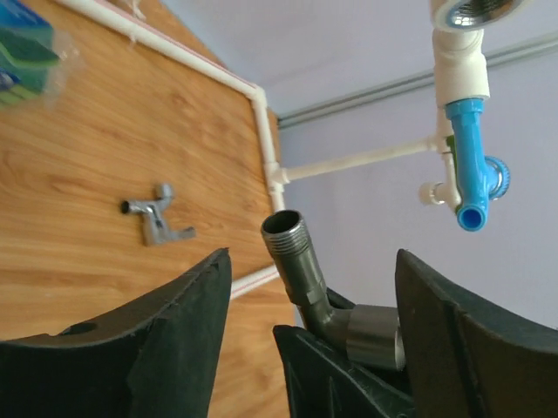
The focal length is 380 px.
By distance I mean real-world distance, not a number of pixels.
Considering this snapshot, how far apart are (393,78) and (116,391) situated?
3.085 ft

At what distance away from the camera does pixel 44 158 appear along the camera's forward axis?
385mm

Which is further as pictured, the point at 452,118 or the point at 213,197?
the point at 213,197

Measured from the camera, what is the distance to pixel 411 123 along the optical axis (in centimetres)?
87.5

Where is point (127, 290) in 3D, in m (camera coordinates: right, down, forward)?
(-0.168, 0.091, 0.438)

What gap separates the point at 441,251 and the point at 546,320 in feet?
0.765

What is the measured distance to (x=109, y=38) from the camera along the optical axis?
0.494 meters

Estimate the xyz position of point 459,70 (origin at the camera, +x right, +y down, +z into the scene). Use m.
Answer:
(0.128, -0.099, 0.256)

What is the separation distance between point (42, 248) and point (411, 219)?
2.268ft

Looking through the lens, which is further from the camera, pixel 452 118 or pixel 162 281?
pixel 162 281

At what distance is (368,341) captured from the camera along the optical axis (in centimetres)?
17.7

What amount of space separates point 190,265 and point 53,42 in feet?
1.013

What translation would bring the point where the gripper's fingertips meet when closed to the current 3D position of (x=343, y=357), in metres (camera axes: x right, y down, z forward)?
(0.018, 0.055, 0.036)

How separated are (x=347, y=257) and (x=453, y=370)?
79.9 cm

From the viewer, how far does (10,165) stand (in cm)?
35.5

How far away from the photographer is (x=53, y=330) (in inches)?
14.04

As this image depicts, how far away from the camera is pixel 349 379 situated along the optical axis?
0.179m

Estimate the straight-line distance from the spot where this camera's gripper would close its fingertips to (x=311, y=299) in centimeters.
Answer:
3.4

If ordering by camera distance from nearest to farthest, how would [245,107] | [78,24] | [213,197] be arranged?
[78,24] → [213,197] → [245,107]

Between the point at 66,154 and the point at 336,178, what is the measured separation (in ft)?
2.075

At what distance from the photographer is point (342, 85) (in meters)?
0.893

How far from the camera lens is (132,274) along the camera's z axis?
0.449 meters

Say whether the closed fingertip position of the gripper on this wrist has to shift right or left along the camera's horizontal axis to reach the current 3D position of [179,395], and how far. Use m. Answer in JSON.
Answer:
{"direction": "left", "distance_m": 0.038}

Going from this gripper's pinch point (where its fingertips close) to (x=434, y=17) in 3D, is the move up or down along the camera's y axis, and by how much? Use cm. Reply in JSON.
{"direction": "up", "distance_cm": 9.5}

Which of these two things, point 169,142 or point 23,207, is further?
point 169,142

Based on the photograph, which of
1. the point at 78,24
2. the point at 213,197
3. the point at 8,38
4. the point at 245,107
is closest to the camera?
the point at 8,38

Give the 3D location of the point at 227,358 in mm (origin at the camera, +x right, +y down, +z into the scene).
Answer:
(-77, 225, 574)
